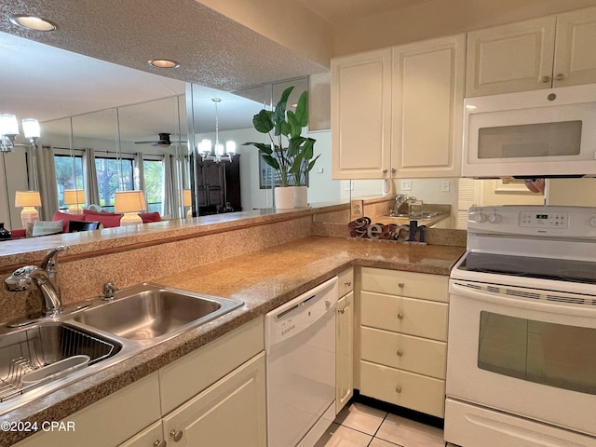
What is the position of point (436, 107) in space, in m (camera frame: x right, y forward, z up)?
(0.79, 2.04, 0.66)

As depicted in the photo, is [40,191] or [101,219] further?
[40,191]

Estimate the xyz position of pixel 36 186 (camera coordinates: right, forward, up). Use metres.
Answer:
(-5.10, 6.95, 0.72)

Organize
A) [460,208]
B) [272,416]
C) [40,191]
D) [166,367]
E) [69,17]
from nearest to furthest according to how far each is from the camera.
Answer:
[166,367] < [272,416] < [69,17] < [460,208] < [40,191]

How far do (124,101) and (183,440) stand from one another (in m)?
5.35

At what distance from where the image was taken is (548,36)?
5.68ft

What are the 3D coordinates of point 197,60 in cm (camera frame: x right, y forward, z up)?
(-65, 231, 106)

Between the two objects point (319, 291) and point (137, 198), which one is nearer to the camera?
point (319, 291)

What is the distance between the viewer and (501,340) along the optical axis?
4.99 ft

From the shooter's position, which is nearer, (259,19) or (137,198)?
(259,19)

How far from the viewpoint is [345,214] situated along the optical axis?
9.14ft

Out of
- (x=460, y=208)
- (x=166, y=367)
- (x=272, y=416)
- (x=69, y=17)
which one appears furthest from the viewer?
(x=460, y=208)

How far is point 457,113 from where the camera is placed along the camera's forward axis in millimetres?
1979

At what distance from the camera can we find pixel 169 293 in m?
1.35

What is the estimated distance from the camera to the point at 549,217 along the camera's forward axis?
1703mm

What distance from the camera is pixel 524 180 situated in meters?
1.90

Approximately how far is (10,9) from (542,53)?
2469 millimetres

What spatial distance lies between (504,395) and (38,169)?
26.9 feet

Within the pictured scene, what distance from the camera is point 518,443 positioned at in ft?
4.97

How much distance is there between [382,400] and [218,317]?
4.29 ft

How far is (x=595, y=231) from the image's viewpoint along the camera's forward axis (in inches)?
63.7

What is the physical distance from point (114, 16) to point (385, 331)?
2.05m

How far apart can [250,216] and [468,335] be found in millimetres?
1300
